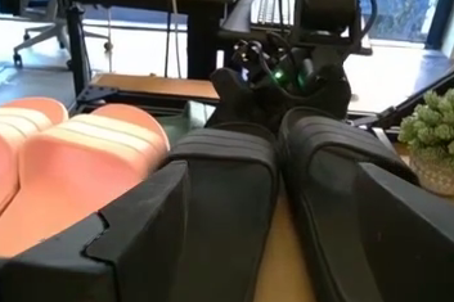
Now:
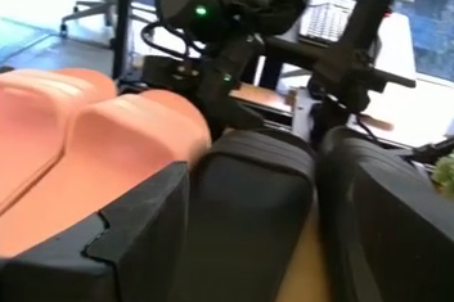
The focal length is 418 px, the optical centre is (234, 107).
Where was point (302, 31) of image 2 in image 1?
[253, 19]
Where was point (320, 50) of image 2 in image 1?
[275, 35]
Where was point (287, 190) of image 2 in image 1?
[251, 181]
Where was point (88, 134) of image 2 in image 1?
[41, 163]
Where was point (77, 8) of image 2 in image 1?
[28, 35]
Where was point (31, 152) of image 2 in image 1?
out of view
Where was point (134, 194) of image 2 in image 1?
on the gripper
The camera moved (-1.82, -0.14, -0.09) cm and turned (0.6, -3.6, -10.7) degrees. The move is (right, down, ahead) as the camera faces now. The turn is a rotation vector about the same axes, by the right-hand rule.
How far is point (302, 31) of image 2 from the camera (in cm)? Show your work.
In image 1: (253, 19)
Lens distortion: small
Corrected for the turn = (253, 19) rotated by (-0.6, 3.6, 10.7) degrees = (295, 31)
Parallax in x = 295 − 302 = -7 px, too small to triangulate
Depth ≈ 97.6 cm
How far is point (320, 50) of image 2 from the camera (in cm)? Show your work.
In image 1: (275, 35)
Lens distortion: small
Corrected for the turn = (275, 35) rotated by (-0.6, 3.6, 10.7) degrees = (314, 50)
Parallax in x = 314 − 320 = -6 px, too small to triangulate
Depth ≈ 93.6 cm
